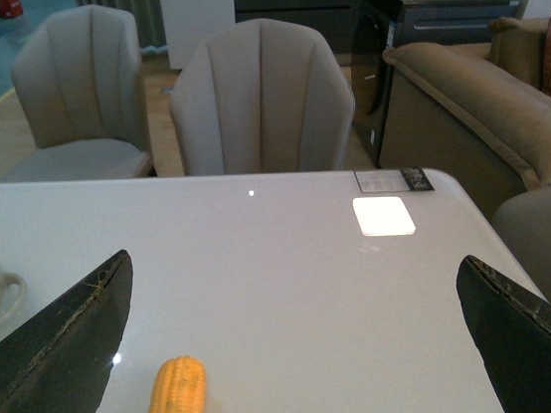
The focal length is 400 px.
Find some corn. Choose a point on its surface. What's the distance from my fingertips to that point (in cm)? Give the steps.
Where the fingertips would meet: pixel (292, 268), depth ~ 10.0 cm
Corn: pixel (180, 380), depth ~ 36.7 cm
Forward = object depth - fingertip depth = 36.7 - 10.0 = 26.7 cm
Right of the fingertips ~ -8.4 cm
Down from the fingertips ~ 16.5 cm
Distance = sqrt(forward**2 + right**2 + down**2) = sqrt(26.7**2 + (-8.4)**2 + 16.5**2) = 32.5 cm
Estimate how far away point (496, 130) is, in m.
1.099
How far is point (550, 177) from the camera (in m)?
0.933
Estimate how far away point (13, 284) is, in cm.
39.6
